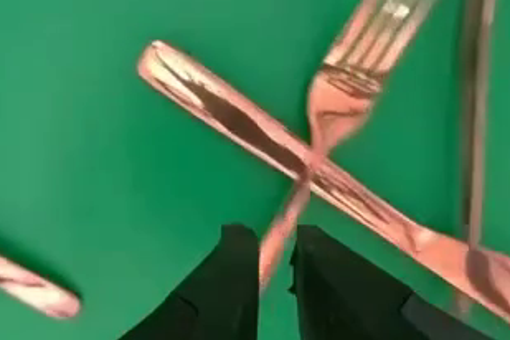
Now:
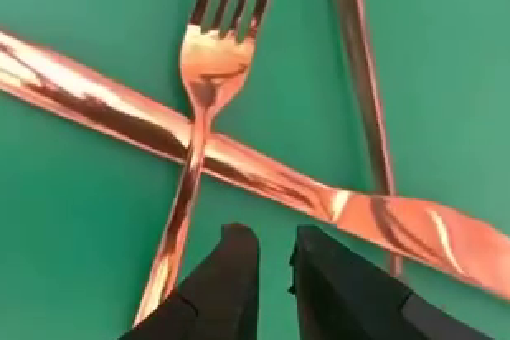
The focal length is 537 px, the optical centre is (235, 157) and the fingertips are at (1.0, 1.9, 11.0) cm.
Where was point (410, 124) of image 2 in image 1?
[507, 183]
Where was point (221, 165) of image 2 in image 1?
[328, 188]
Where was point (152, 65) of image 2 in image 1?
[286, 92]
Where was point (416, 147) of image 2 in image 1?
[509, 205]
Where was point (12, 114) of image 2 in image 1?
[165, 114]
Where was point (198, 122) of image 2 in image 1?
[315, 149]
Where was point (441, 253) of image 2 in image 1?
[507, 302]
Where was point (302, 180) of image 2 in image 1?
[393, 213]
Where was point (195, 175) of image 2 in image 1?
[303, 191]
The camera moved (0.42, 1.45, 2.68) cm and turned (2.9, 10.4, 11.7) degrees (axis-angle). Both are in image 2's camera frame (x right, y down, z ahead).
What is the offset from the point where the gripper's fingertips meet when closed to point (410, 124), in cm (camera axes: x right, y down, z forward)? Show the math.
Same point in image 1: (507, 183)
Lens distortion: small
Without the rotation = (507, 183) rotated by (-2.9, -10.4, -11.7) degrees = (397, 165)
Disparity in y = 165 - 124 = 41 px
Pixels from centre = 165 - 157 = 8 px
Depth = (focal length * move down - pixels from centre * move ahead) / disparity = (537 * 1.45 - 8 * 2.68) / 41 = (778.65 - 21.44) / 41 = 757.21 / 41 = 18.5 cm
Right of the camera = (x - centre x) * depth / focal length = (410 - 235) * 18.5 / 537 = 6.0 cm
Down from the camera = (y - centre y) * depth / focal length = (124 - 157) * 18.5 / 537 = -1.1 cm
Offset = (right, down, depth) - fingertips = (6.0, -1.1, 18.5) - (1.0, 1.9, 11.0) = (5.0, -3.0, 7.5) cm
Would the fingertips close on that exact spot? no
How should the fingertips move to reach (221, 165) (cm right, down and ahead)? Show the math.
Same point in image 1: (328, 188)
Lens distortion: small
Without the rotation = (328, 188) rotated by (-2.9, -10.4, -11.7) degrees = (237, 205)
Disparity in y = 205 - 165 = 40 px
Pixels from centre = 205 - 157 = 48 px
Depth = (focal length * move down - pixels from centre * move ahead) / disparity = (537 * 1.45 - 48 * 2.68) / 40 = (778.65 - 128.64) / 40 = 650.01 / 40 = 16.3 cm
Right of the camera = (x - centre x) * depth / focal length = (221 - 235) * 16.3 / 537 = -0.4 cm
Down from the camera = (y - centre y) * depth / focal length = (165 - 157) * 16.3 / 537 = 0.2 cm
Offset = (right, down, depth) - fingertips = (-0.4, 0.2, 16.3) - (1.0, 1.9, 11.0) = (-1.4, -1.7, 5.3) cm
Would the fingertips close on that exact spot? no
